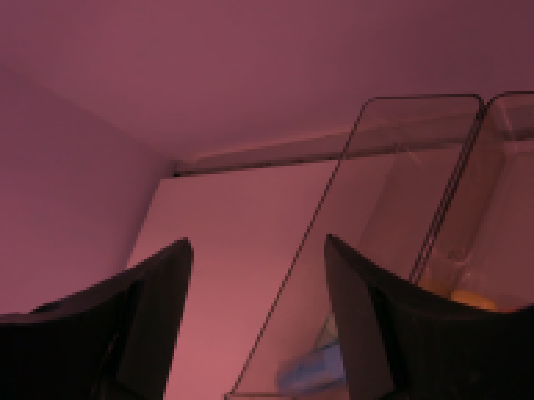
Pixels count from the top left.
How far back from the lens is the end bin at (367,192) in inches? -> 10.0
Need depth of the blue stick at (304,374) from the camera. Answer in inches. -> 8.6
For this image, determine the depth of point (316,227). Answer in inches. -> 8.8
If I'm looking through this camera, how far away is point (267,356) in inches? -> 8.4
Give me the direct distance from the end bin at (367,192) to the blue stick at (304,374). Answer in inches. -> 5.4
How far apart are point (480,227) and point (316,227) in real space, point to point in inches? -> 3.9
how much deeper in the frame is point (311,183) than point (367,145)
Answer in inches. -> 3.3
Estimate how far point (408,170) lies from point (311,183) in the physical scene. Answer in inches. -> 3.8
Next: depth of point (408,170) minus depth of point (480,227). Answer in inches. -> 2.1
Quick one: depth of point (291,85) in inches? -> 11.5
